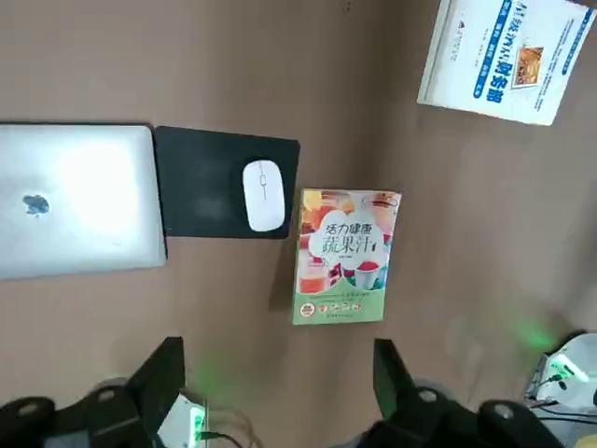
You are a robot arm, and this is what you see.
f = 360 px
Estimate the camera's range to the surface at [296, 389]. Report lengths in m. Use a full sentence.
From where the picture was taken, the surface at [296, 389] is about 0.754m away.

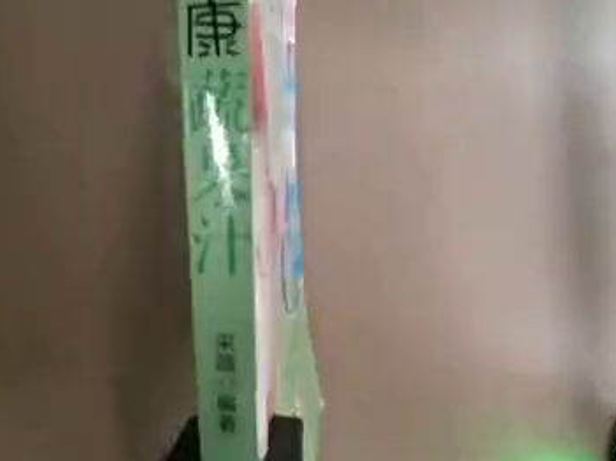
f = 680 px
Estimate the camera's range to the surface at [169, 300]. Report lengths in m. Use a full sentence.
From where the picture was taken, the surface at [169, 300] is about 0.349m away.

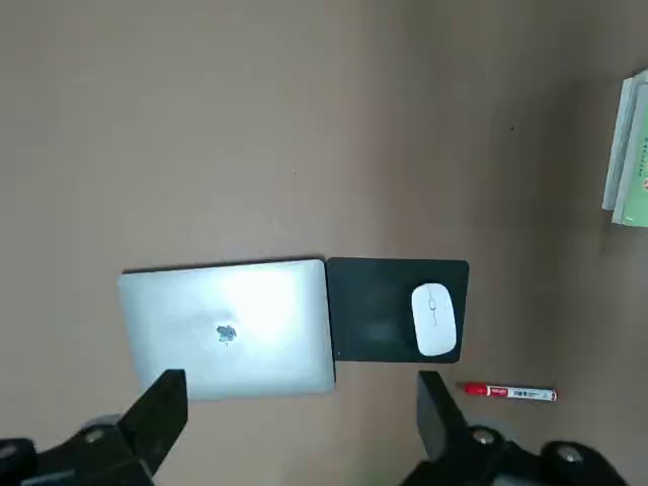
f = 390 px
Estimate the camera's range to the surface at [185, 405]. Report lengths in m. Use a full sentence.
From where the picture was taken, the surface at [185, 405] is about 0.139m away.

